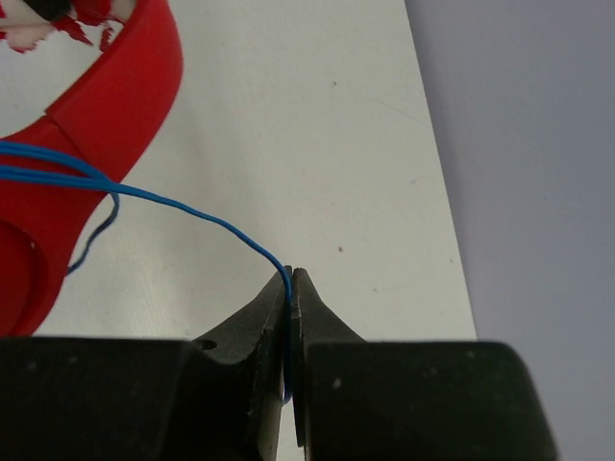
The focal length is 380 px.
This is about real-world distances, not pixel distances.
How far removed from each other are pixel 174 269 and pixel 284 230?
0.408ft

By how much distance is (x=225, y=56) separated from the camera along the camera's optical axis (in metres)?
0.397

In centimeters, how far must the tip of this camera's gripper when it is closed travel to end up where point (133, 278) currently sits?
23.8

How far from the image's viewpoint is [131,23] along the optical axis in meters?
0.097

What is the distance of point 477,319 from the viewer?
57.7cm

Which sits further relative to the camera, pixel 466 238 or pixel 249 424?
pixel 466 238

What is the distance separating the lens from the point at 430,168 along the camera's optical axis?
0.547 metres

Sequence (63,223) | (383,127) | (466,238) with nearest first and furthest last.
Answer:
(63,223) → (383,127) → (466,238)

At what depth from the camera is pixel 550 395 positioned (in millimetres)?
509

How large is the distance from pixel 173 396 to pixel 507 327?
602mm

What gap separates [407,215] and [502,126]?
0.540 feet

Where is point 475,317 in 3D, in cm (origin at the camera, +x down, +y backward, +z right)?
(12.5, -57.8, 25.8)

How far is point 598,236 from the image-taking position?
420 mm

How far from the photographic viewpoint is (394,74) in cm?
52.4

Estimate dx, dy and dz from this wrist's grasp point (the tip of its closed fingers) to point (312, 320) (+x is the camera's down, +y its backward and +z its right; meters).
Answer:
(0.004, 0.058, 0.008)

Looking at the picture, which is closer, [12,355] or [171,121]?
[12,355]

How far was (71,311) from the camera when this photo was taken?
0.307 m

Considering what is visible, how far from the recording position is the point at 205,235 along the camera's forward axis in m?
0.370

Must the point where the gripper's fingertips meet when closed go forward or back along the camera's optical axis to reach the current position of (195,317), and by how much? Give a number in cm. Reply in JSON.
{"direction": "forward", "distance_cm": 20.9}

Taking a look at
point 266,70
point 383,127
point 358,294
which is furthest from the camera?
point 383,127

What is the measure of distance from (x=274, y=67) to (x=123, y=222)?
0.781 feet

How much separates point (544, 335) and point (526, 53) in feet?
1.176

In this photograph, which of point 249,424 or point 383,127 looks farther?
point 383,127

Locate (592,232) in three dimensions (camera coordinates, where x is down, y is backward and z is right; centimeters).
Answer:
(-0.4, -42.4, 32.4)

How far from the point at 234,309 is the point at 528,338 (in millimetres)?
409

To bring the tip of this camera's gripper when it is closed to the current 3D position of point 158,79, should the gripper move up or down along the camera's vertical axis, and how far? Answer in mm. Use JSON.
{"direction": "up", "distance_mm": 60}

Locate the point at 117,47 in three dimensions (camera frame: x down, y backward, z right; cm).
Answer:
(-4.7, -9.2, -4.7)
